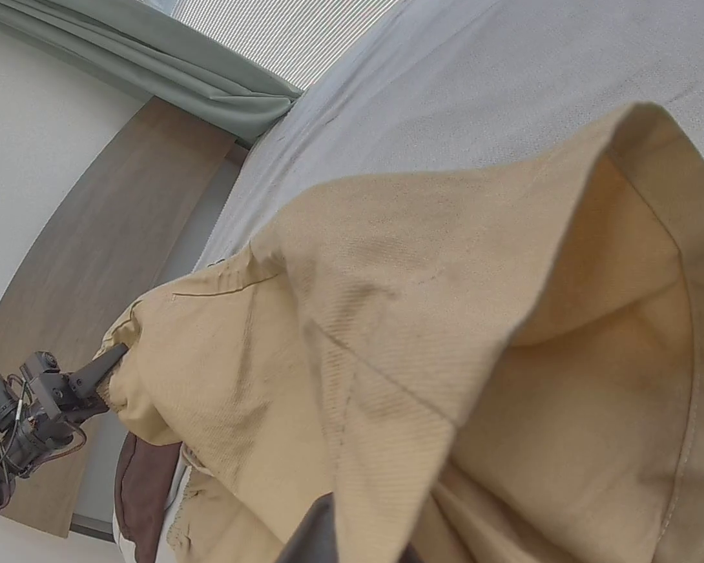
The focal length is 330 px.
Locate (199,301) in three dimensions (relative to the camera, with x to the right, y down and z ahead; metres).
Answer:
(-0.102, 0.012, 0.211)

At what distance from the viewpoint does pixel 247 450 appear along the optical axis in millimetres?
159

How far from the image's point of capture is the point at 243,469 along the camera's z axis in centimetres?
15.5

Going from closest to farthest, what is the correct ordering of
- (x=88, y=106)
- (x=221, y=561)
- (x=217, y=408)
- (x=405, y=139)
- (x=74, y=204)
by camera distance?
1. (x=217, y=408)
2. (x=221, y=561)
3. (x=405, y=139)
4. (x=74, y=204)
5. (x=88, y=106)

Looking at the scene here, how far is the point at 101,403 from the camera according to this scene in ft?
0.93

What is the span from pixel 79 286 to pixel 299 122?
761 mm

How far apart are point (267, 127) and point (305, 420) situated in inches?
49.81

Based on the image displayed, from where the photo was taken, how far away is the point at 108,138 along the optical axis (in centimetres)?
105.0

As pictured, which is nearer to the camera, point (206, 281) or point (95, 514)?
point (206, 281)

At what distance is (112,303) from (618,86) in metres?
1.10

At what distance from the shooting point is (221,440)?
0.533 feet

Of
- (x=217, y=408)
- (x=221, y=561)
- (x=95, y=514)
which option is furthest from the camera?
(x=95, y=514)

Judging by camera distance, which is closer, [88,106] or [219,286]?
[219,286]

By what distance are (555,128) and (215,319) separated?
0.748 ft

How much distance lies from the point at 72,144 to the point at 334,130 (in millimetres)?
1097

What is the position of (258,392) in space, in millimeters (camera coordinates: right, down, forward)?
(-50, 58, 168)

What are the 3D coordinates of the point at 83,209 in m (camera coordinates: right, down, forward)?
(-0.831, -0.244, 0.864)

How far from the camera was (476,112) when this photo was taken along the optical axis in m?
0.24

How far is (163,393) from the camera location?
179 millimetres

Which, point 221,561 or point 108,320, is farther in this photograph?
point 108,320

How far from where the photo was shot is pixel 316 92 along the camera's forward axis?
882mm

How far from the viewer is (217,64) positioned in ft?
3.39

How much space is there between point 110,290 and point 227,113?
29.07 inches
